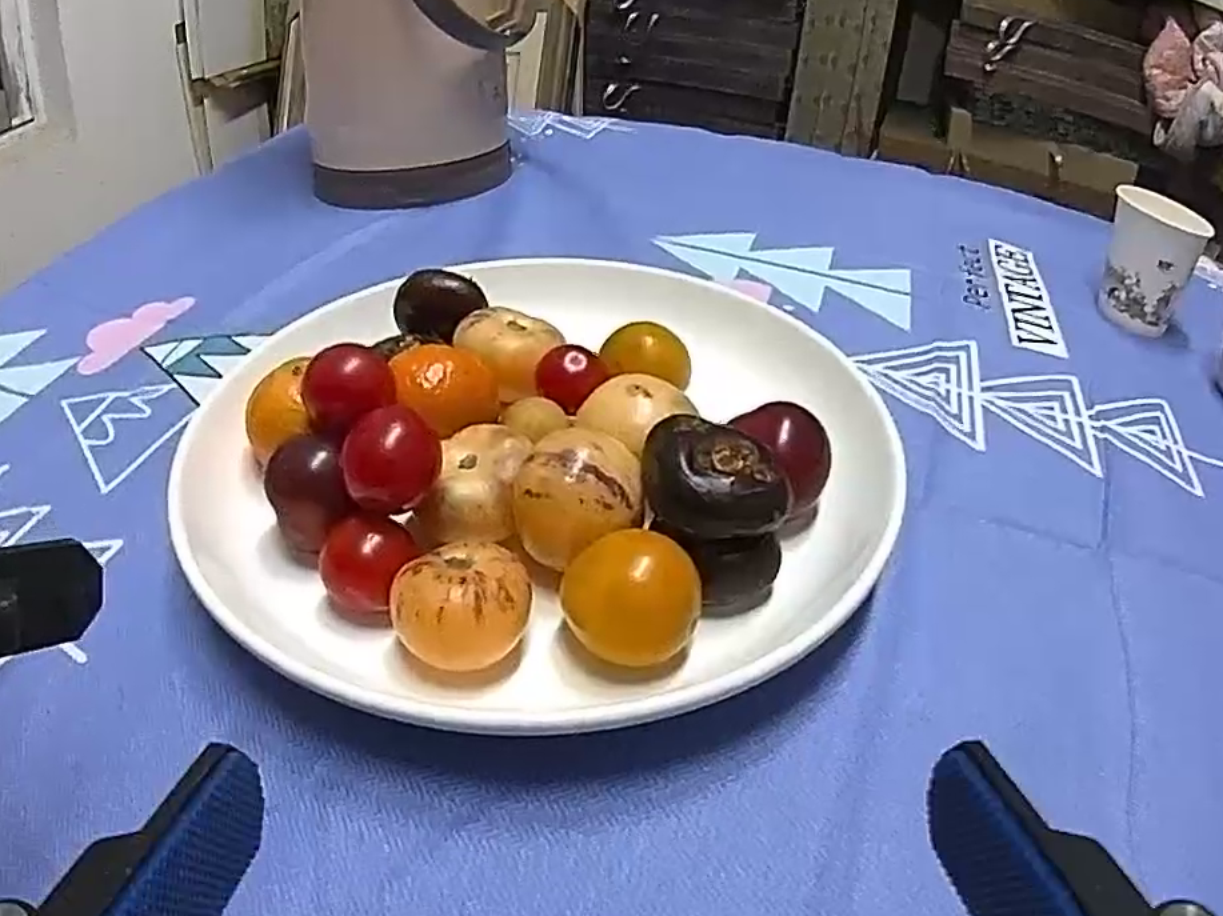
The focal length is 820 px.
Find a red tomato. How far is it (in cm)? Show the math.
Position in the image: (364, 552)
Edge pixels: (340, 608), (387, 518)
Size in the image = sqrt((387 - 340)^2 + (608 - 518)^2) = 102 px
Physical size: about 3.1 cm
Distance = focal length * physical size / size in the image = 820 * 3.1 / 102 = 24.9 cm
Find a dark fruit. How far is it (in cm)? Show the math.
Position in the image: (712, 480)
Edge pixels: (696, 538), (731, 429)
Size in the image = sqrt((731 - 696)^2 + (538 - 429)^2) = 114 px
Physical size: about 3.4 cm
Distance = focal length * physical size / size in the image = 820 * 3.4 / 114 = 24.5 cm
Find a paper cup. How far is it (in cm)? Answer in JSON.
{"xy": [1156, 239], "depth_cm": 39.9}
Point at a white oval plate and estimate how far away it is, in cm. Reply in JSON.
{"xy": [750, 354], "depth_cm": 34.7}
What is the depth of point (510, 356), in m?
0.311
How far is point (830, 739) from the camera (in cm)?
22.7
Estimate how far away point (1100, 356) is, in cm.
41.0
